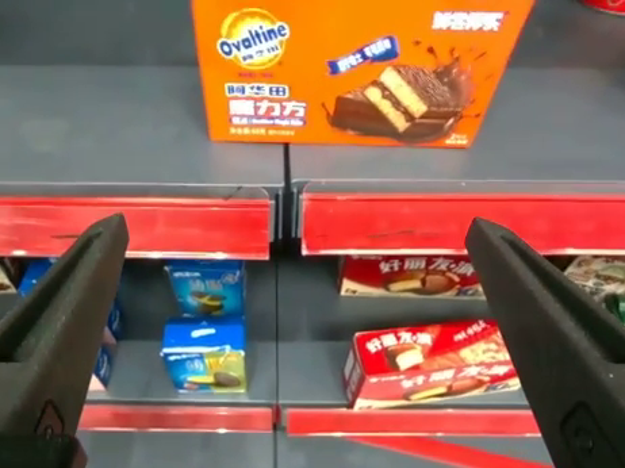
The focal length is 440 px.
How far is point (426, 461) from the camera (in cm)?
83.1
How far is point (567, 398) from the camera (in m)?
0.082
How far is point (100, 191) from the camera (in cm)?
29.2
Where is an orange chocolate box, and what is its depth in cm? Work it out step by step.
Position in the image: (359, 68)
Endpoints: (200, 74), (503, 74)
Size in pixels = 503 - 200 = 303 px
Actual size: about 18.9 cm
Distance = focal length * actual size / size in pixels = 440 * 18.9 / 303 = 27.4 cm
